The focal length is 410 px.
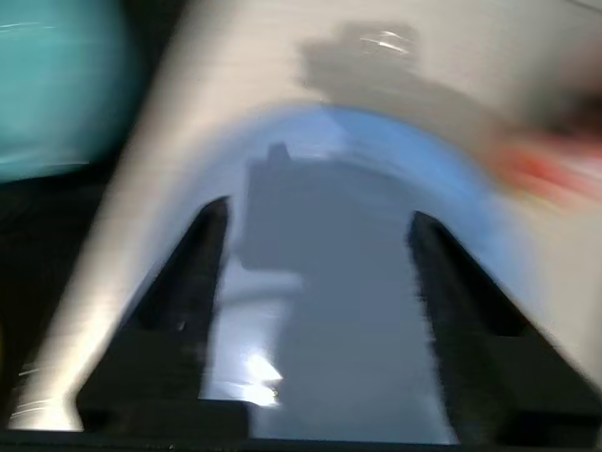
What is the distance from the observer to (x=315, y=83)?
0.241 m

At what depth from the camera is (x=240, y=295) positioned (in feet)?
0.735

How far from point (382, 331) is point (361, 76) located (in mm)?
148

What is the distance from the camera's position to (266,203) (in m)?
0.230

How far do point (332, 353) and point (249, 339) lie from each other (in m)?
0.046

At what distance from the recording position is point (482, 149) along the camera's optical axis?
0.785 ft

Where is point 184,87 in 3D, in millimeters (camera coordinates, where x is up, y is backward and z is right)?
(81, -237, -68)

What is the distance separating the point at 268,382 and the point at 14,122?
0.191 m

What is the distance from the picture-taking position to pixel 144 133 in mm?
234

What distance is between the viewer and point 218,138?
0.770 ft

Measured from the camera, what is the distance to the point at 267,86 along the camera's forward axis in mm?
239

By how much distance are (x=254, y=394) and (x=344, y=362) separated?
0.052 metres

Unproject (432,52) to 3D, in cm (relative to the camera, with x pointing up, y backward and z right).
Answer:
(10.2, -24.5, 7.7)

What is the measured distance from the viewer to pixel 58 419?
0.213 metres

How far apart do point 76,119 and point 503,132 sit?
0.782 feet

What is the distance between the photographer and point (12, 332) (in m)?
0.216

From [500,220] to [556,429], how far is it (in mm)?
183

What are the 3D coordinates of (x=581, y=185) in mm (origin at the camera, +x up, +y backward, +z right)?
(20, -213, 142)
